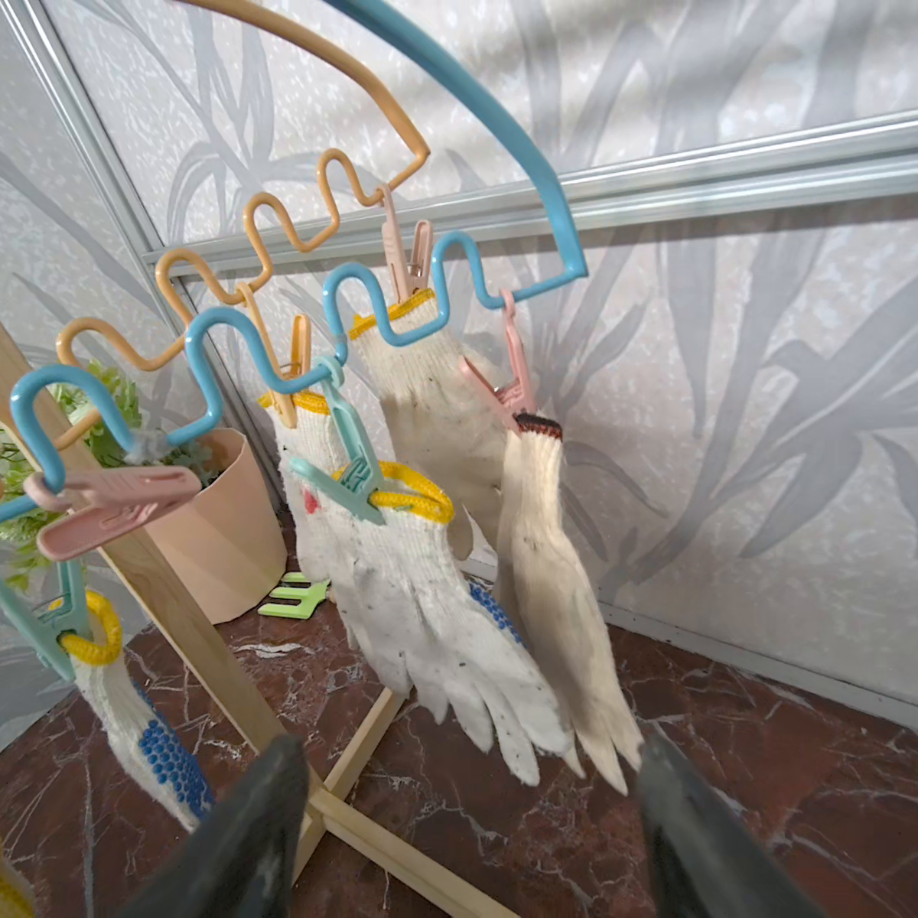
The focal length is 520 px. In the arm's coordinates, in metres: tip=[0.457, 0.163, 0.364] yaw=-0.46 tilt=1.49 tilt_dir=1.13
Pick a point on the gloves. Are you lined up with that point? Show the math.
Gloves: pixel (437, 636)
Going straight down, the gripper lands: below the image
Gap right in the image ≈ -0.043 m
Gap up in the image ≈ 0.128 m
Image right, in the arm's axes = (cos(yaw), sin(yaw)) = (cos(-0.46), sin(-0.46)) = (0.896, -0.444)
Image up, in the arm's axes = (-sin(yaw), cos(yaw)) = (0.444, 0.896)
Move = gap right × image right + gap up × image up = -0.043 × (0.896, -0.444) + 0.128 × (0.444, 0.896) = (0.018, 0.134) m
Target = tip + move = (0.457, 0.163) + (0.018, 0.134) = (0.475, 0.297) m
Length of the move = √(0.018² + 0.134²) = 0.135 m
Lined up (within 0.02 m)? 0.135 ≥ 0.02, so no
